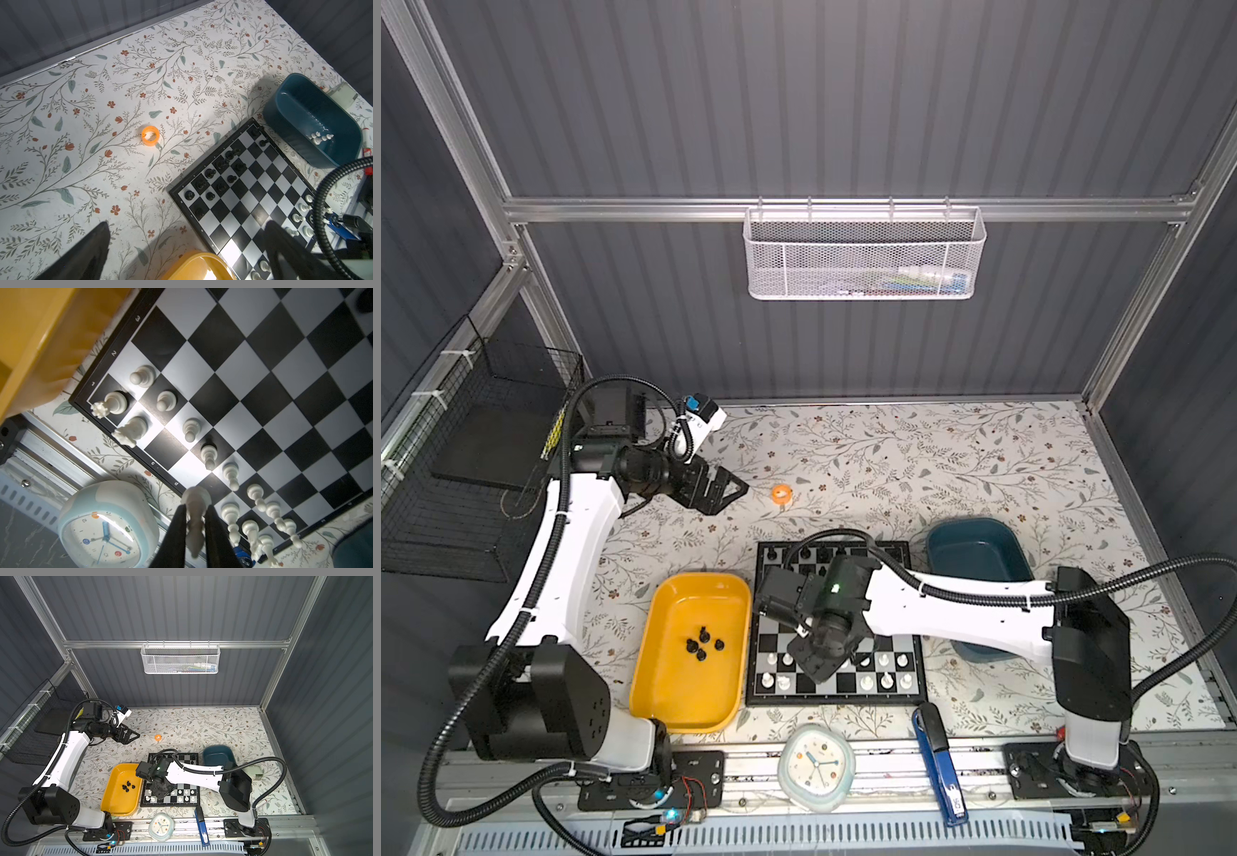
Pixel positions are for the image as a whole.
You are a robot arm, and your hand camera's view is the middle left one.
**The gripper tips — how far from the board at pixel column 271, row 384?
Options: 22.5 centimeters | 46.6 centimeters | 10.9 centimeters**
10.9 centimeters

